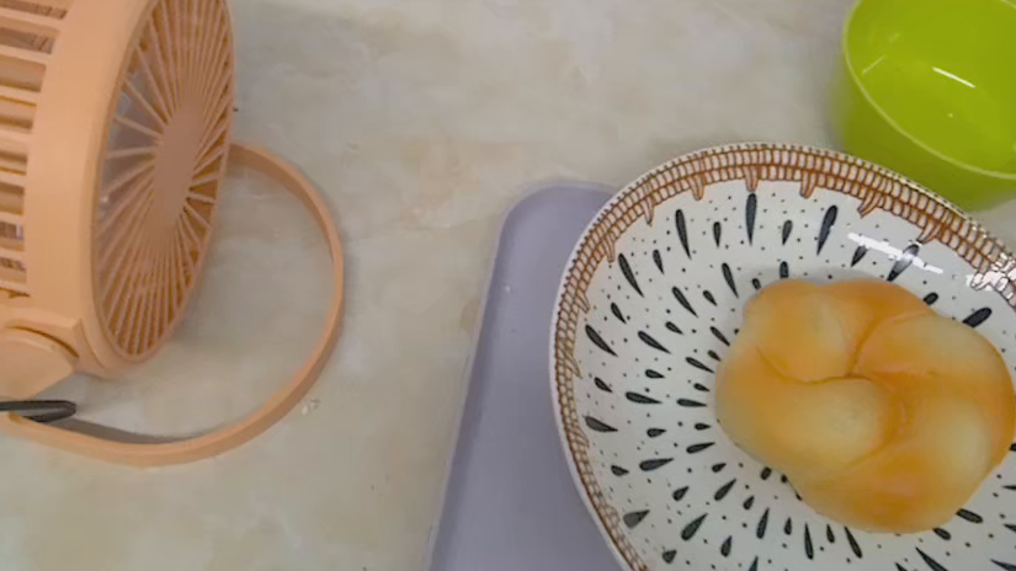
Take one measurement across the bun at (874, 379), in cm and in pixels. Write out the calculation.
True size ≈ 8.1 cm
Edge pixels: (804, 500), (920, 301)
Size in pixels = sqrt((920 - 804)^2 + (500 - 301)^2) = 230 px
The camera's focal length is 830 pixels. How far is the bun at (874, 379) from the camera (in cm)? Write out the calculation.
Distance = focal length * true size / size in pixels = 830 * 8.1 / 230 = 29.2 cm
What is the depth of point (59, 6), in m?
0.216
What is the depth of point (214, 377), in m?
0.313
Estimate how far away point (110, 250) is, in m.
0.225
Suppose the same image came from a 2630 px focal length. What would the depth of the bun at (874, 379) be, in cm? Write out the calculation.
Distance = focal length * true size / size in pixels = 2630 * 8.1 / 230 = 92.6 cm
